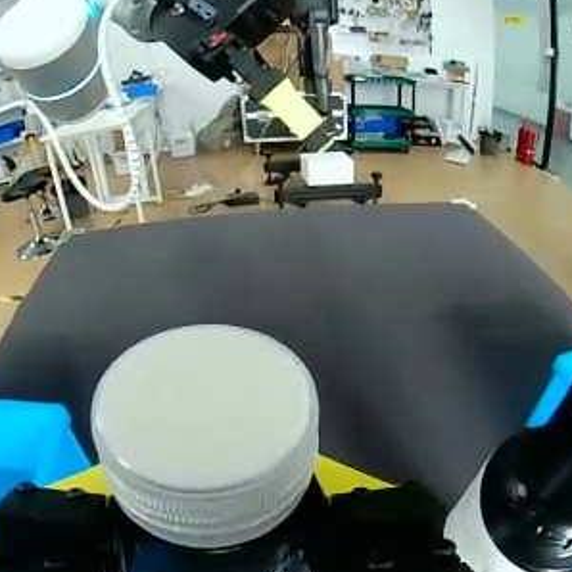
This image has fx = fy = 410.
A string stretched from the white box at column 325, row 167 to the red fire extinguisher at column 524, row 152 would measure 274 centimetres.
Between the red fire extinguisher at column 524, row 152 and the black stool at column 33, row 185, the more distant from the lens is the red fire extinguisher.
